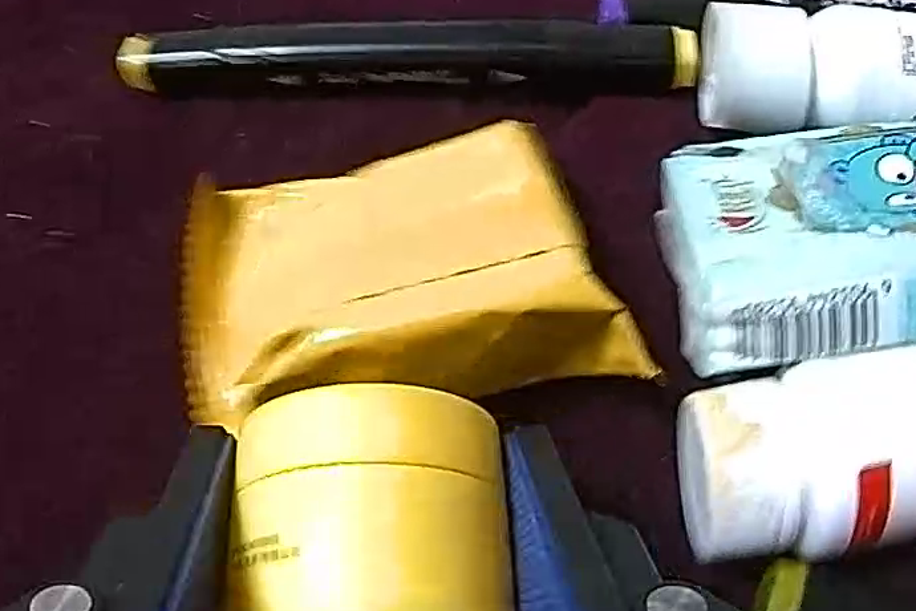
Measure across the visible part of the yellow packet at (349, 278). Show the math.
Actual size ≈ 7.5 cm
Opposite edges: (181, 300), (586, 249)
Size in pixels = √((586 - 181)² + (300 - 249)²) = 408 px
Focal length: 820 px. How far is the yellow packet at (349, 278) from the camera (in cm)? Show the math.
Distance from the camera = focal length · actual size / size in pixels = 820 · 7.5 / 408 = 15.1 cm
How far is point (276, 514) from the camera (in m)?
0.096
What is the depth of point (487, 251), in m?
0.135
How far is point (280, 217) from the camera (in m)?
0.157
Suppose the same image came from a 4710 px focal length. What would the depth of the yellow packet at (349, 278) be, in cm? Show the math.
Distance from the camera = focal length · actual size / size in pixels = 4710 · 7.5 / 408 = 86.6 cm
